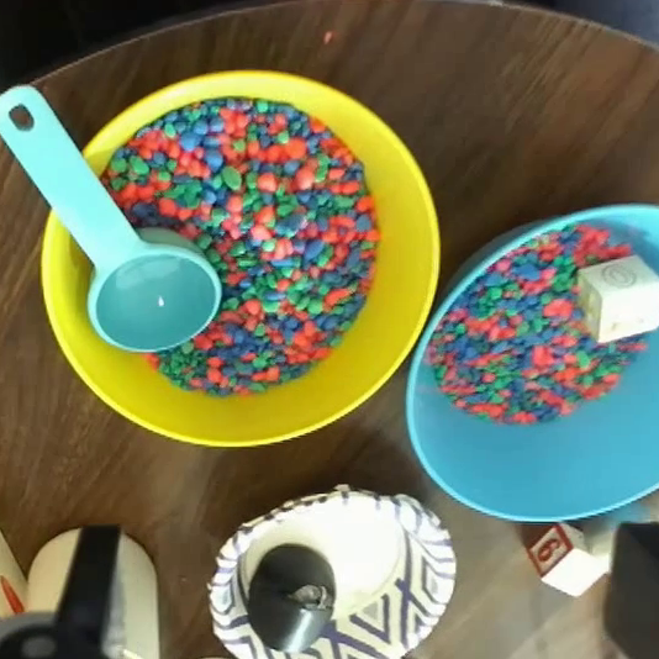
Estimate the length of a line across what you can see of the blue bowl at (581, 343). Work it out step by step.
Physical size: about 15.6 cm
Edge pixels: (541, 223), (634, 501)
Size in pixels = sqrt((634 - 541)^2 + (501 - 223)^2) = 293 px
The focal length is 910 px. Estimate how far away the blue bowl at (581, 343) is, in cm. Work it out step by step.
Depth = focal length * physical size / size in pixels = 910 * 15.6 / 293 = 48.5 cm
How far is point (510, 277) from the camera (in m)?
0.456
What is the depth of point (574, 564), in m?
0.552
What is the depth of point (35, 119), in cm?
34.4
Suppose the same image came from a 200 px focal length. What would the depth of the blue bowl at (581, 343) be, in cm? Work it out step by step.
Depth = focal length * physical size / size in pixels = 200 * 15.6 / 293 = 10.6 cm
